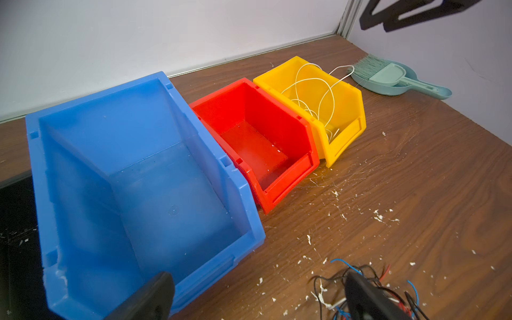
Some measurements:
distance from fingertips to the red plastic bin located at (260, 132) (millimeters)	284
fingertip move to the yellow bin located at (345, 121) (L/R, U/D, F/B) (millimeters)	right: 169, up: 17, forward: 282
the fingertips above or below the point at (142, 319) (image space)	above
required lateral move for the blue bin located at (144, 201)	left
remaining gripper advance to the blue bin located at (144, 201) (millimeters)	160
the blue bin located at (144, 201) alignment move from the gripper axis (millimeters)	left: 166, down: 67
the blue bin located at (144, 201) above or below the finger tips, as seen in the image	above
